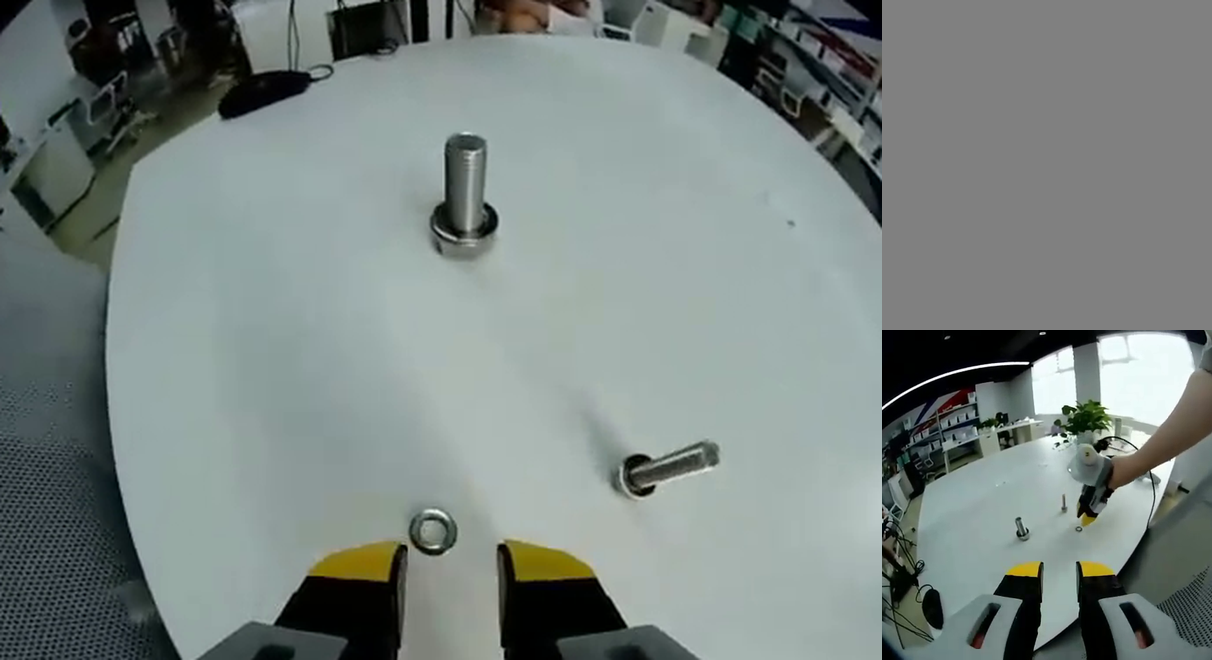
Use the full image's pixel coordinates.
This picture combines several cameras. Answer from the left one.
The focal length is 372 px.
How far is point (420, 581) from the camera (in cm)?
13.3
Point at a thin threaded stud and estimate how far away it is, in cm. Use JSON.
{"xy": [668, 470], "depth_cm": 10.9}
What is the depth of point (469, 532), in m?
0.140
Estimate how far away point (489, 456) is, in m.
0.151
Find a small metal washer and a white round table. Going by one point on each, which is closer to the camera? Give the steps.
Small metal washer: at (433, 532), depth ≈ 14.0 cm
White round table: at (284, 345), depth ≈ 17.4 cm
Comparison: 14.0 < 17.4
Closer: small metal washer
